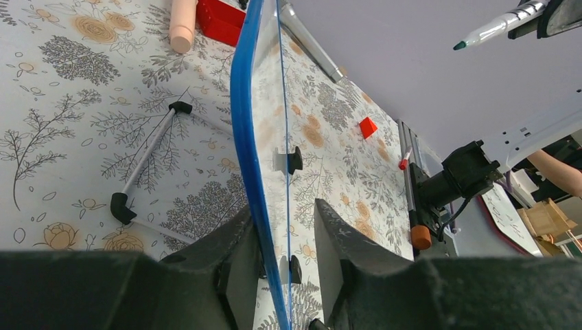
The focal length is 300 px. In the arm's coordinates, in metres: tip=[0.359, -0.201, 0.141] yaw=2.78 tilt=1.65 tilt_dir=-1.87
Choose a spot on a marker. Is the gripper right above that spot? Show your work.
Marker: at (518, 16)
Going straight down, the gripper lands at: (188, 292)
Offset right in the image ≈ 0.066 m
Offset up in the image ≈ 0.083 m
Image right, in the arm's axes = (cos(yaw), sin(yaw)) = (cos(2.78), sin(2.78)) = (-0.935, 0.354)
Image up, in the arm's axes = (-sin(yaw), cos(yaw)) = (-0.354, -0.935)
Move = offset right × image right + offset up × image up = 0.066 × (-0.935, 0.354) + 0.083 × (-0.354, -0.935) = (-0.091, -0.054) m
New position = tip + move = (0.359, -0.201) + (-0.091, -0.054) = (0.268, -0.255) m
Distance to move = √((-0.091)² + (-0.054)²) = 0.106 m
Lined up (within 0.02 m)? 0.106 ≥ 0.02, so no
